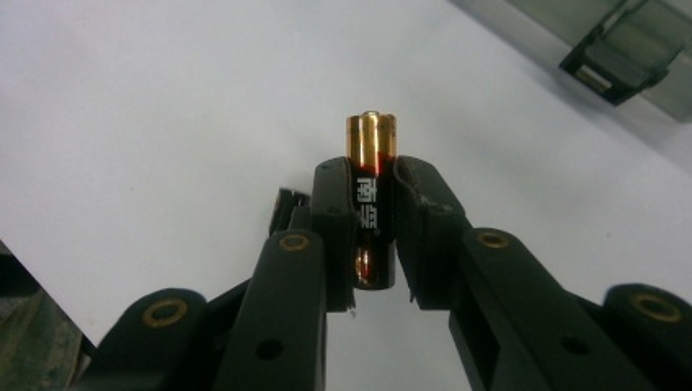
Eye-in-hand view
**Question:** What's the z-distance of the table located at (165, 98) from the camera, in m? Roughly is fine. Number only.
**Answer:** 0.17

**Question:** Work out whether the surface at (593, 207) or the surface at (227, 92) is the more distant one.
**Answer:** surface at (227, 92)

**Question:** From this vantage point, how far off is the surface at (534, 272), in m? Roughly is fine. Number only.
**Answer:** 0.06

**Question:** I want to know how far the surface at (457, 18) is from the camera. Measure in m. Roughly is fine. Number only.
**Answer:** 0.15

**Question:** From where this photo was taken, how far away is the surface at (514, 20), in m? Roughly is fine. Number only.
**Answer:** 0.15

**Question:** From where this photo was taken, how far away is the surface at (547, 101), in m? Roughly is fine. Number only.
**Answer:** 0.14

